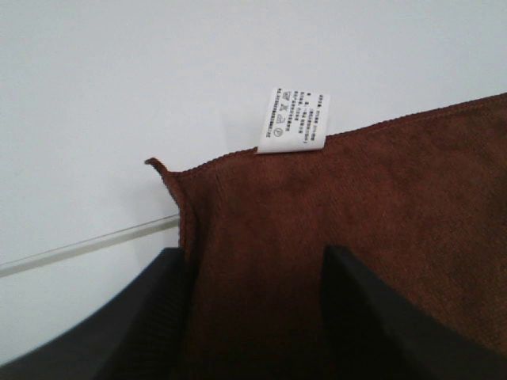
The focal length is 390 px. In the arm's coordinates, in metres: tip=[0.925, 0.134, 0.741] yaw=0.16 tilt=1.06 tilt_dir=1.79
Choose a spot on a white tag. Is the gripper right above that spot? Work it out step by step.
White tag: pixel (280, 136)
Where the gripper would land: (254, 294)
Offset right in the picture: about 0.012 m
Offset up in the picture: about 0.070 m
Picture right, in the arm's axes = (cos(yaw), sin(yaw)) = (cos(0.16), sin(0.16)) = (0.987, 0.159)
Picture up, in the arm's axes = (-sin(yaw), cos(yaw)) = (-0.159, 0.987)
Move = offset right * picture right + offset up * picture up = 0.012 * (0.987, 0.159) + 0.070 * (-0.159, 0.987) = (0.001, 0.071) m
Goal = tip + move = (0.925, 0.134) + (0.001, 0.071) = (0.926, 0.205) m
Distance to move = sqrt(0.001^2 + 0.071^2) = 0.071 m
Lined up (within 0.02 m)? 0.071 >= 0.02, so no
